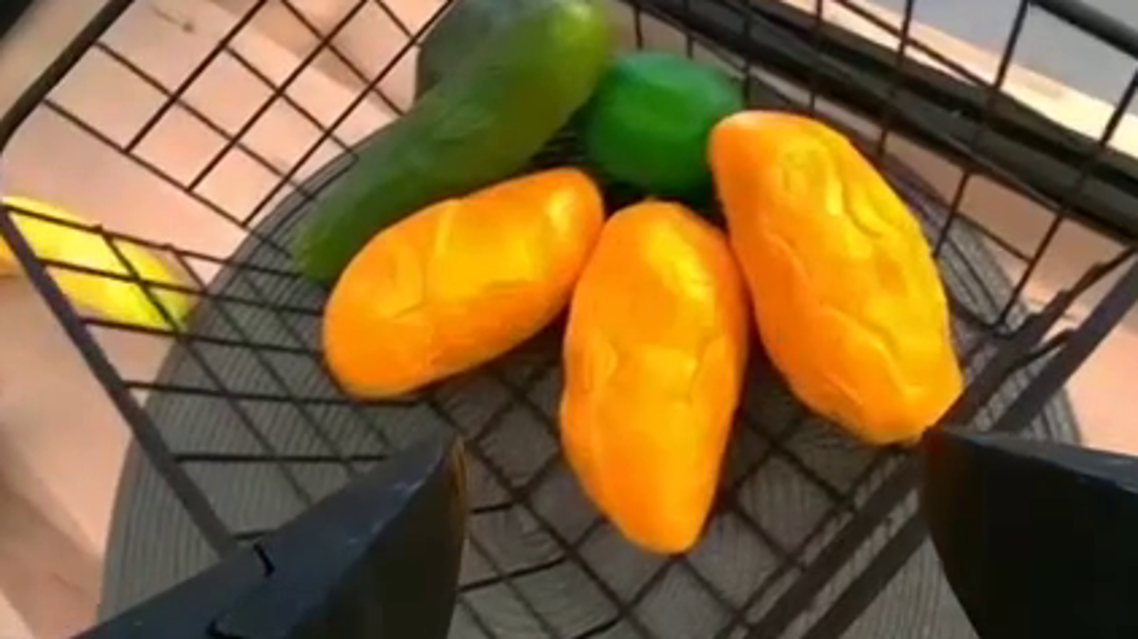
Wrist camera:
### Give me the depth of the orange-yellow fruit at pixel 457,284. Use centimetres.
Around 29.9 centimetres.

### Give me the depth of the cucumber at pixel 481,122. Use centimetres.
Around 31.6 centimetres.

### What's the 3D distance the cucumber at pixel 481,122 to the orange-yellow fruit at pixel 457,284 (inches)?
Around 2.4 inches.

